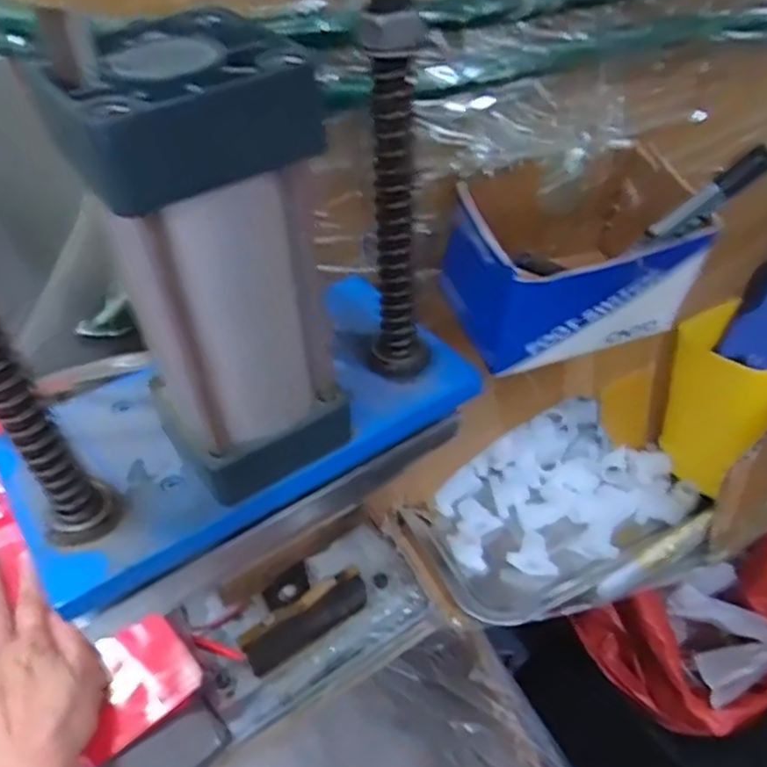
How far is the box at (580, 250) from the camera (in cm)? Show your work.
Edges: (445, 298), (715, 224)
Physical size ≈ 15.8 cm
Size in the image = √((715 - 445)² + (298 - 224)²) = 280 px
Focal length ≈ 660 px
Depth = focal length × physical size / size in the image = 660 × 15.8 / 280 = 37.2 cm
